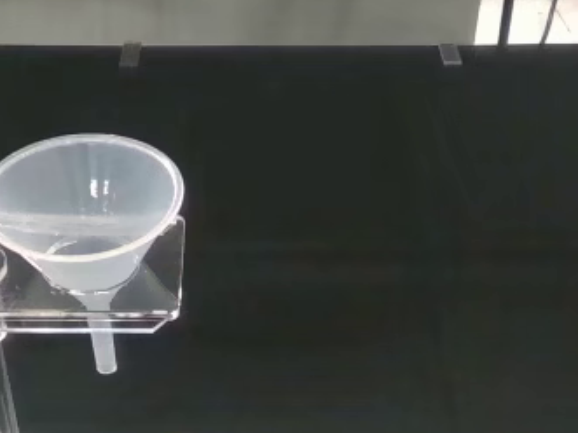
sensor-to-pixel (512, 82) distance: 101.0 cm
sensor-to-pixel (11, 320) distance: 46.3 cm
sensor-to-pixel (488, 206) distance: 85.1 cm
